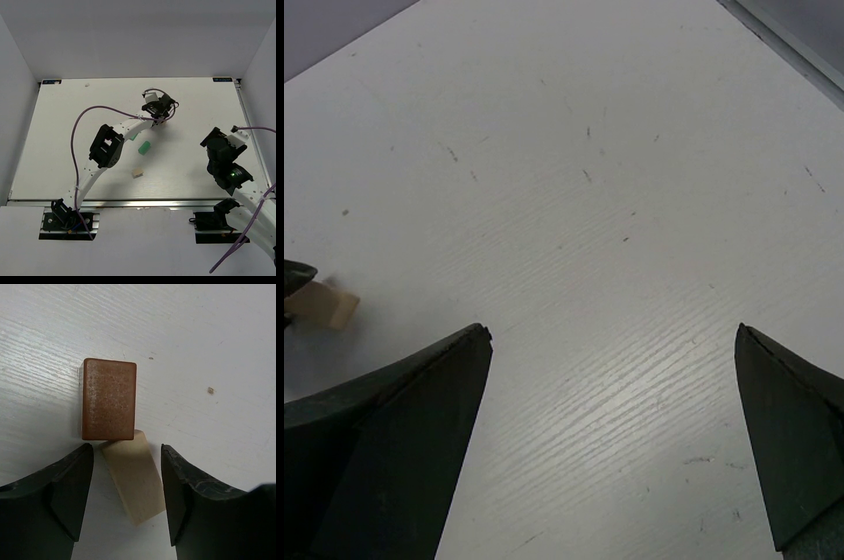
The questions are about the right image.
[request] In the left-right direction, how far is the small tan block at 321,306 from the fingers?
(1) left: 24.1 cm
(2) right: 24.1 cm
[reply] (1) left: 24.1 cm
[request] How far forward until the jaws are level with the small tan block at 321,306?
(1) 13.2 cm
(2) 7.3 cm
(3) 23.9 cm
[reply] (1) 13.2 cm
